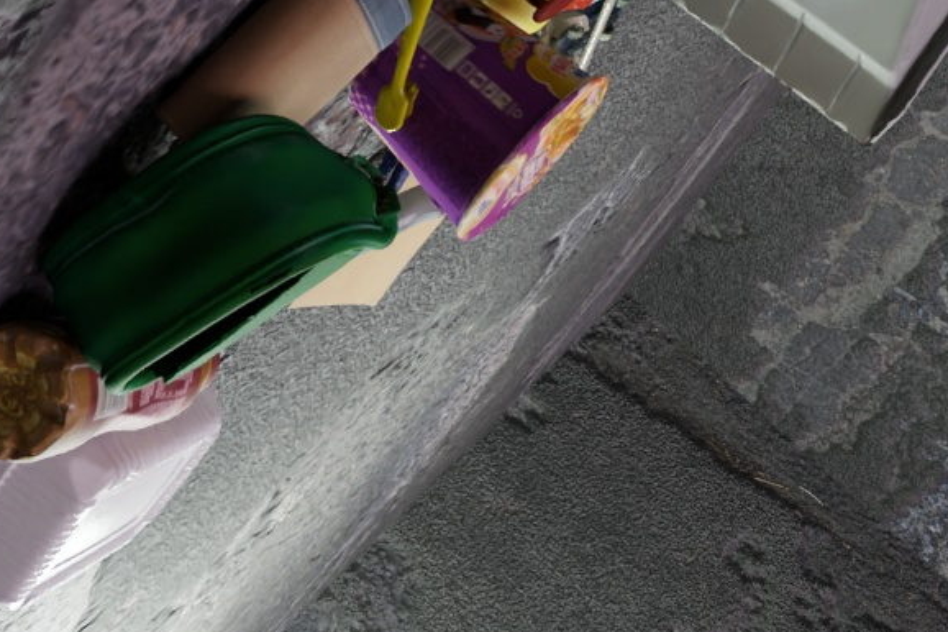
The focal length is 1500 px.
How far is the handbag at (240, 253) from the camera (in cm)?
63.0
